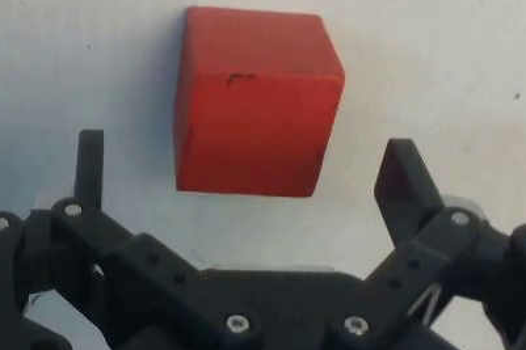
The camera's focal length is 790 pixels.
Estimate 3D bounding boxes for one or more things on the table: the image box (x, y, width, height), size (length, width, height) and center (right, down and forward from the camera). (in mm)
1. red cube: [174, 7, 171, 190], [50, 48, 52], [-7, -28, 295] mm

